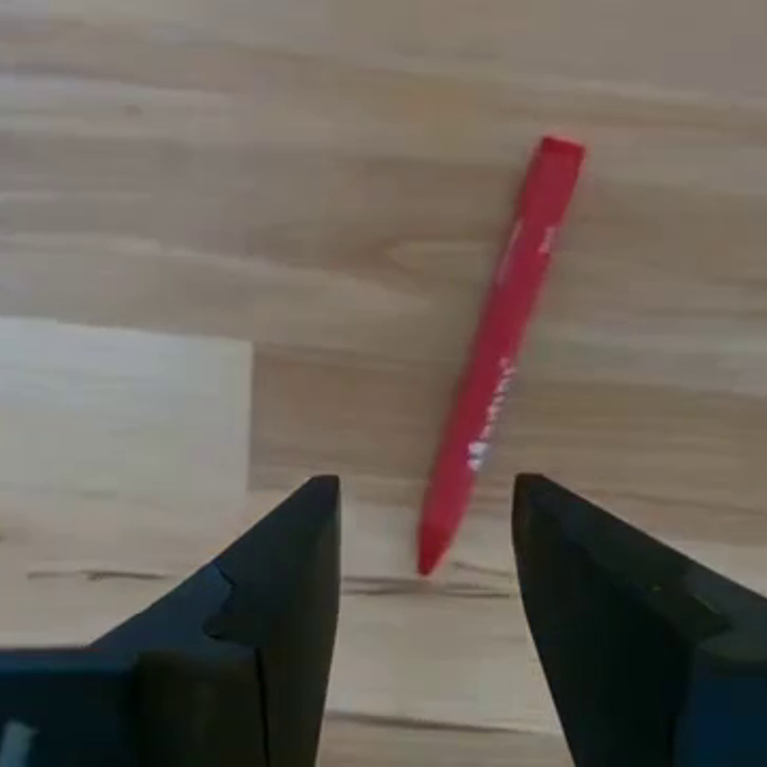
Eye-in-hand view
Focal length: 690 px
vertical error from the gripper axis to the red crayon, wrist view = Up: 0.015 m.
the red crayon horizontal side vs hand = Right.
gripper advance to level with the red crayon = 0.027 m.
